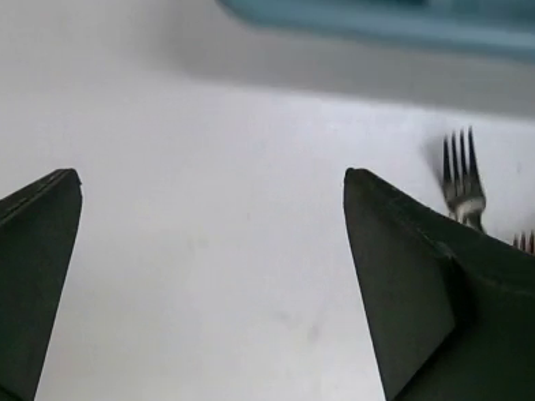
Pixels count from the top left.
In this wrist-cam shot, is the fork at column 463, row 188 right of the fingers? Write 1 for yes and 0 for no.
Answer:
1
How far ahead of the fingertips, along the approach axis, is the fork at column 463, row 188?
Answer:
About 107 millimetres, forward only.
